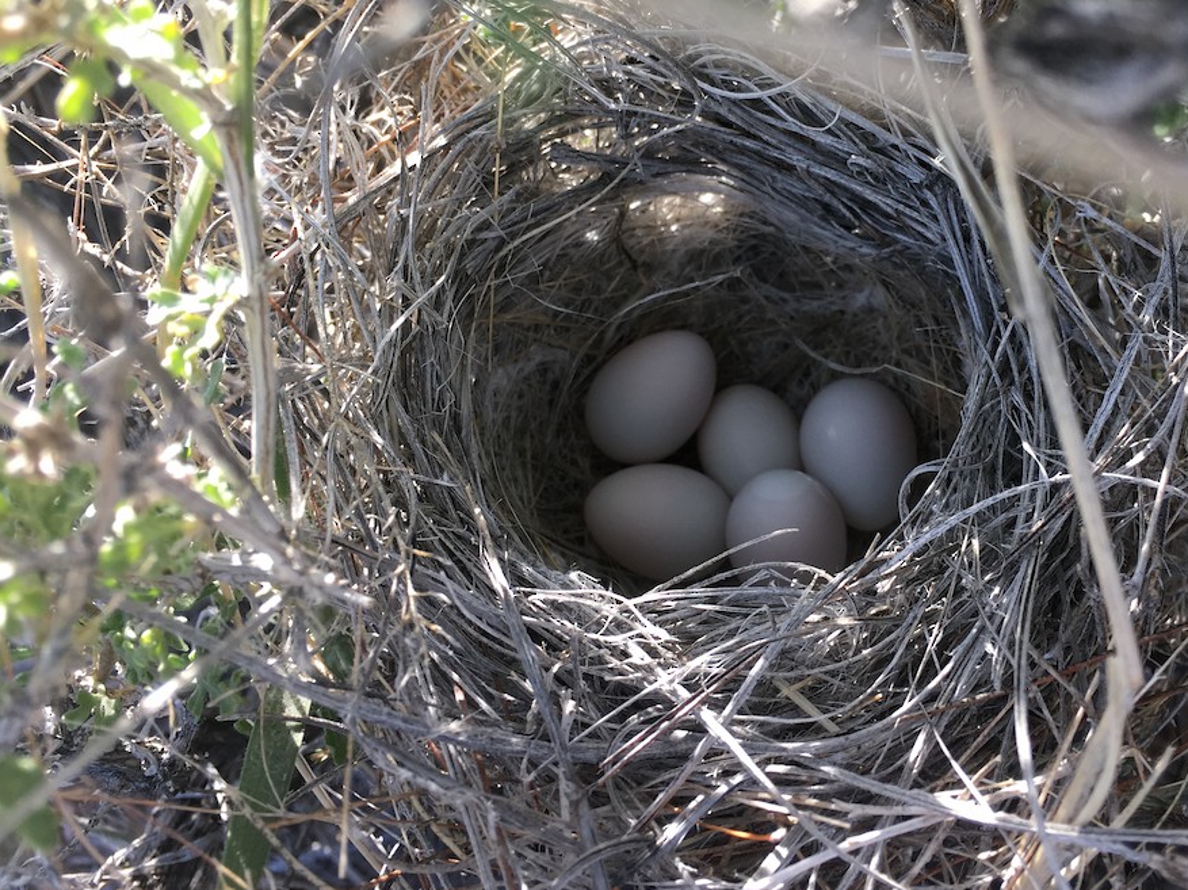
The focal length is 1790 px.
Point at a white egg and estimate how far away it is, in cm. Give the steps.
Pixel: (859, 449)
Opposite edges: (841, 378), (878, 530)
Apparent size = sqrt((878 - 841)**2 + (530 - 378)**2) = 156 px
Real size ~ 2.1 cm
Distance from the camera = focal length * real size / apparent size = 1790 * 2.1 / 156 = 24.1 cm
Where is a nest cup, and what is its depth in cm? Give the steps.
Pixel: (667, 268)
Opposite edges: (398, 355), (959, 224)
Apparent size = sqrt((959 - 398)**2 + (355 - 224)**2) = 576 px
Real size ~ 7.7 cm
Distance from the camera = focal length * real size / apparent size = 1790 * 7.7 / 576 = 23.9 cm
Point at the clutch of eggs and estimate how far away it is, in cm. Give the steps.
Pixel: (738, 461)
Opposite edges: (596, 445), (905, 474)
Apparent size = sqrt((905 - 596)**2 + (474 - 445)**2) = 310 px
Real size ~ 4.2 cm
Distance from the camera = focal length * real size / apparent size = 1790 * 4.2 / 310 = 24.3 cm
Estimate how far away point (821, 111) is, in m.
0.22
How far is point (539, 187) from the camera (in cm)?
23.2
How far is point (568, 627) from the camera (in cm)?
19.7
